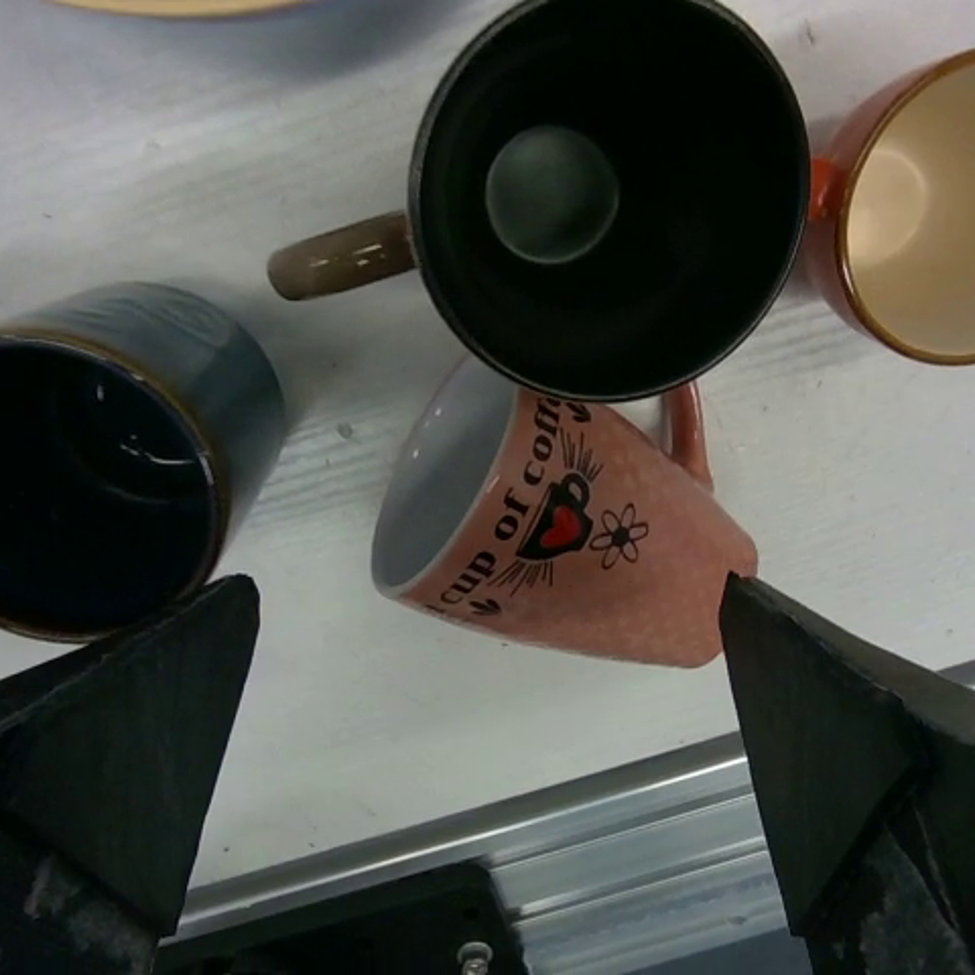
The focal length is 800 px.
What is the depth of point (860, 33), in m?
0.201
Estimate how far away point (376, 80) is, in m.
0.196
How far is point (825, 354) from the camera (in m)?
0.232
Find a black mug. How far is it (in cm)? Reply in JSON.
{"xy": [610, 193], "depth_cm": 20.7}
